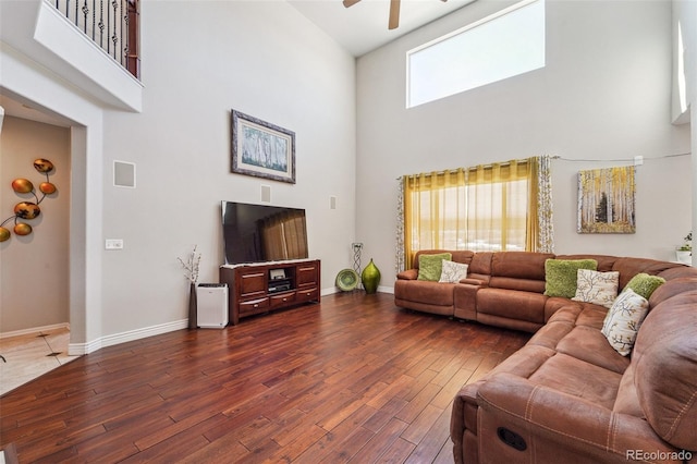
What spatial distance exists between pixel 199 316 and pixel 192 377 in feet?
4.54

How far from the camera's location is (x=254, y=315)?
4.13m

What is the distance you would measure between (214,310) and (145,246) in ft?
3.64

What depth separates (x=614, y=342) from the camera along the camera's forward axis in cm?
194

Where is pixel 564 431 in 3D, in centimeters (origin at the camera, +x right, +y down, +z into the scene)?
(78, 73, 104)

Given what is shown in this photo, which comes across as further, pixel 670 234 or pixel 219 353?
pixel 670 234

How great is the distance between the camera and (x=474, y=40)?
5.08 meters

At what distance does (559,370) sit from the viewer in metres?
1.61

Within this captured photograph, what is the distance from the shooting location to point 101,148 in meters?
3.09

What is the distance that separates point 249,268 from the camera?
13.1 ft

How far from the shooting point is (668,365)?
92 cm

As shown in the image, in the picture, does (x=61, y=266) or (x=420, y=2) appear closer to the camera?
(x=61, y=266)

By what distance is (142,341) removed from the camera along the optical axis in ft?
10.6

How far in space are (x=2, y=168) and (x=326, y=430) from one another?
4861mm

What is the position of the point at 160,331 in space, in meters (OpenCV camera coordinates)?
(-2.28, 1.21, 3.47)

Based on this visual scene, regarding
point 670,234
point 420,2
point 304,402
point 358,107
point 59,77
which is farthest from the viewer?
point 358,107

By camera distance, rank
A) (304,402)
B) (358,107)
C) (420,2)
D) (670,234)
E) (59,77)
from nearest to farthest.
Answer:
(304,402)
(59,77)
(670,234)
(420,2)
(358,107)

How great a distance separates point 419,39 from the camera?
5586mm

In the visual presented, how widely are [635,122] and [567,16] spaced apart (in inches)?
72.3

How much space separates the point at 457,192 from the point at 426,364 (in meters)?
3.28

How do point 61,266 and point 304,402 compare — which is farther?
point 61,266

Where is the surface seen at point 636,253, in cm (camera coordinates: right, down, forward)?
(372, 27, 369)

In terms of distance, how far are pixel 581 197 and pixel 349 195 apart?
394cm
